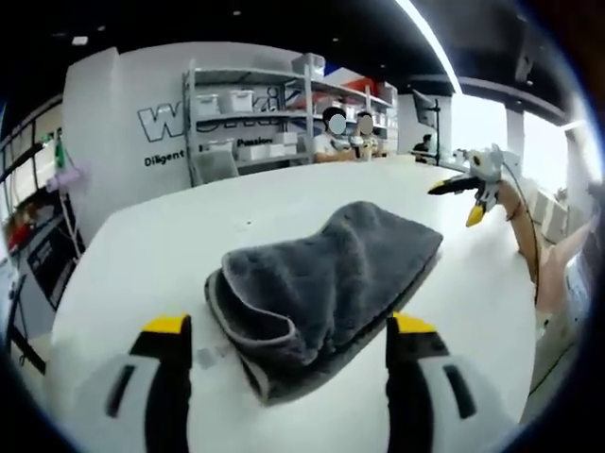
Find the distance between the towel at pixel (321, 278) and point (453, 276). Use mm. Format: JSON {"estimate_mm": 222}
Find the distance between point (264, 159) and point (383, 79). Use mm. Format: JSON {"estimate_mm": 4371}
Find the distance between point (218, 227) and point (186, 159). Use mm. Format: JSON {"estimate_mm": 2172}
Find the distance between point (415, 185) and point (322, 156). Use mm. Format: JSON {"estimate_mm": 929}
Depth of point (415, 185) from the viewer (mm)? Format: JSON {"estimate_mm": 740}
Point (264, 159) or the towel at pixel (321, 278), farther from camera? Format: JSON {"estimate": "point (264, 159)"}
